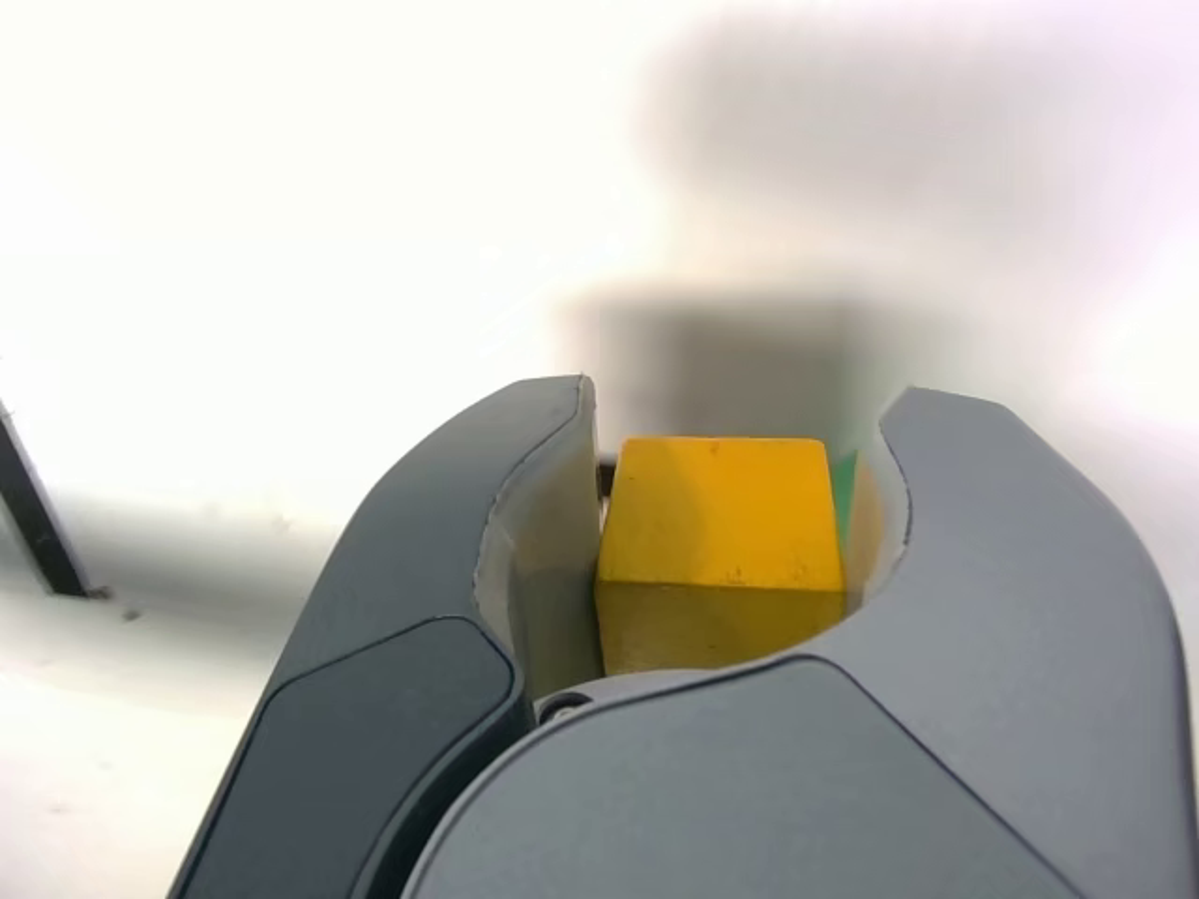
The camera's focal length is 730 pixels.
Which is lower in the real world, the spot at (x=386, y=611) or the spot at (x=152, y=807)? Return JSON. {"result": "spot at (x=152, y=807)"}
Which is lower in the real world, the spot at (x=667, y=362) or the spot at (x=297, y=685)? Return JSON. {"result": "spot at (x=667, y=362)"}
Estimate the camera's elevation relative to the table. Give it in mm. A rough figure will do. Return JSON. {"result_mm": 189}
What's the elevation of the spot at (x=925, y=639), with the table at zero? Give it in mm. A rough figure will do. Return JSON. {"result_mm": 144}
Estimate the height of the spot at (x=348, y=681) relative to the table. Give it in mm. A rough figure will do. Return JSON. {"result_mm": 147}
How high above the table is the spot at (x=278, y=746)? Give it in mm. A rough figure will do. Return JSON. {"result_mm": 154}
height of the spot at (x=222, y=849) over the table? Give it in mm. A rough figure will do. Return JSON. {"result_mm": 163}
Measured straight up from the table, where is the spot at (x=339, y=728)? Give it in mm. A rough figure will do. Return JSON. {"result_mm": 152}
